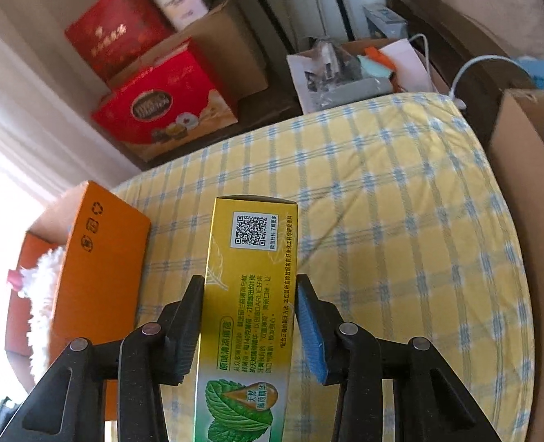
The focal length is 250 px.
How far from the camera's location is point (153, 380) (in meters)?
0.053

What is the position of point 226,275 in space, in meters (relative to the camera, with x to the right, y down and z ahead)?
(-0.019, 0.023, 0.103)

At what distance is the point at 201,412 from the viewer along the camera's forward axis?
0.082m

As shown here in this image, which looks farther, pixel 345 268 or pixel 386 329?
pixel 345 268

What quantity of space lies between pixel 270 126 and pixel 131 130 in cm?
48.3

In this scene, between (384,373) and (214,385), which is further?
(214,385)

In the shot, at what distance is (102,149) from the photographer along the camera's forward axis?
47.5 cm

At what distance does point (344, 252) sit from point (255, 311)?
0.110m

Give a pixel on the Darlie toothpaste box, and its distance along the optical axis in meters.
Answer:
(251, 312), 0.099 meters

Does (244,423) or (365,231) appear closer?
(244,423)

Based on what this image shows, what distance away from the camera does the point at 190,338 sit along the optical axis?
0.259 ft

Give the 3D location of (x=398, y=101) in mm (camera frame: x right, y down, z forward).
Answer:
(143, -129, 229)

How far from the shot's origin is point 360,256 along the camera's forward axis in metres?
0.182

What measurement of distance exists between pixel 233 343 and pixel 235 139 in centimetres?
25.1

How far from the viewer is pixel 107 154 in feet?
1.608

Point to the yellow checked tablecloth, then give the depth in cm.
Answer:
(398, 231), 17.9 cm

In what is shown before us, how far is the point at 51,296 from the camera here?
0.163 metres

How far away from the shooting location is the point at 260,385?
3.54 inches

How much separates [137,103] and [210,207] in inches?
17.49
